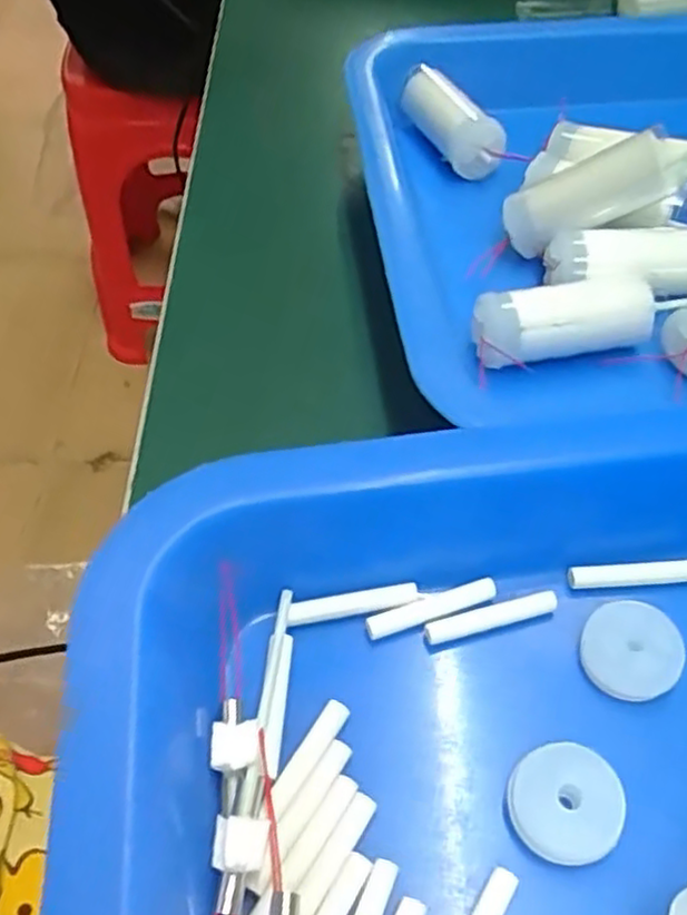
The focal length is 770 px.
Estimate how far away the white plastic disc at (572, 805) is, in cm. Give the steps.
Endpoints: (565, 741), (565, 867)
True size ≈ 2.4 cm
Apparent size = 867 - 741 = 126 px
Depth = focal length × true size / apparent size = 770 × 2.4 / 126 = 14.7 cm
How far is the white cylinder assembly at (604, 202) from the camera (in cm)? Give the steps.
Endpoints: (505, 234), (673, 154)
True size ≈ 5.8 cm
Apparent size = √((673 - 505)² + (234 - 154)²) = 186 px
Depth = focal length × true size / apparent size = 770 × 5.8 / 186 = 24.0 cm
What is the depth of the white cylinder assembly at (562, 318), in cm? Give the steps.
Endpoints: (472, 334), (655, 310)
True size ≈ 5.3 cm
Apparent size = √((655 - 472)² + (334 - 310)²) = 185 px
Depth = focal length × true size / apparent size = 770 × 5.3 / 185 = 22.1 cm
